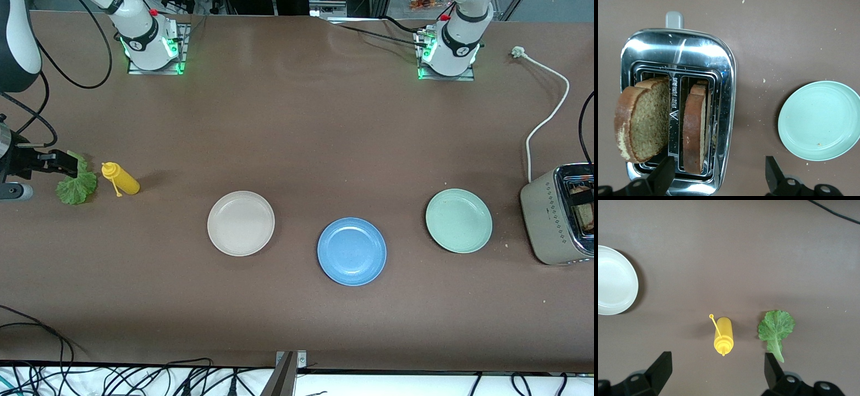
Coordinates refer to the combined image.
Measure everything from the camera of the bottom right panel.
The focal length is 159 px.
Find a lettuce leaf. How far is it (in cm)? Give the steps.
Location: (776, 329)
Endpoints: (757, 329), (785, 337)
Apparent size = sqrt((785 - 757)^2 + (337 - 329)^2) = 29 px
Real size ≈ 9.6 cm
Depth = focal length * real size / apparent size = 159 * 9.6 / 29 = 52.6 cm
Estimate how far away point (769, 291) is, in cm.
49.7
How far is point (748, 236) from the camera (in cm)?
45.8
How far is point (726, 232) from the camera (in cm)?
45.2
